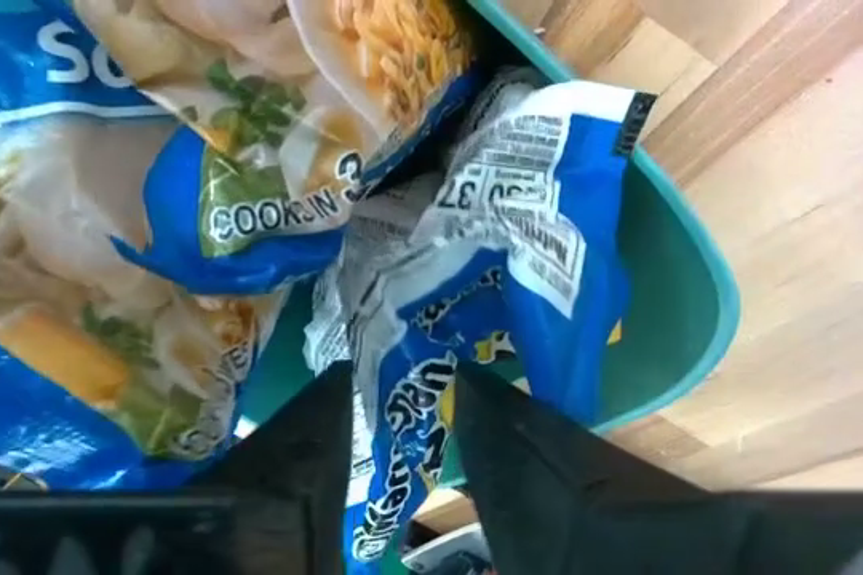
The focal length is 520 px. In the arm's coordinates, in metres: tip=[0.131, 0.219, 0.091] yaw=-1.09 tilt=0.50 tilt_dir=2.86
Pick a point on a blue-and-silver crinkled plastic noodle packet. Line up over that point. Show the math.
Blue-and-silver crinkled plastic noodle packet: pixel (483, 304)
Where the gripper would land: (411, 367)
Gap right in the image ≈ 0.012 m
Gap up in the image ≈ 0.012 m
Image right, in the arm's axes = (cos(yaw), sin(yaw)) = (cos(-1.09), sin(-1.09)) = (0.462, -0.887)
Image up, in the arm's axes = (-sin(yaw), cos(yaw)) = (0.887, 0.462)
Move = gap right · image right + gap up · image up = 0.012 · (0.462, -0.887) + 0.012 · (0.887, 0.462) = (0.016, -0.005) m
New position = tip + move = (0.131, 0.219) + (0.016, -0.005) = (0.147, 0.214) m
Distance to move = √(0.016² + (-0.005)²) = 0.017 m
Lined up already (within 0.02 m)? 0.017 < 0.02, so yes
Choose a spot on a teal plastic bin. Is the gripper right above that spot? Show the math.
Teal plastic bin: pixel (673, 304)
Where the gripper would land: (411, 367)
Gap right in the image ≈ 0.051 m
Gap up in the image ≈ 0.009 m
Image right, in the arm's axes = (cos(yaw), sin(yaw)) = (cos(-1.09), sin(-1.09)) = (0.462, -0.887)
Image up, in the arm's axes = (-sin(yaw), cos(yaw)) = (0.887, 0.462)
Move = gap right · image right + gap up · image up = 0.051 · (0.462, -0.887) + 0.009 · (0.887, 0.462) = (0.032, -0.041) m
New position = tip + move = (0.131, 0.219) + (0.032, -0.041) = (0.163, 0.178) m
Distance to move = √(0.032² + (-0.041)²) = 0.052 m
Lined up (within 0.02 m)? 0.052 ≥ 0.02, so no
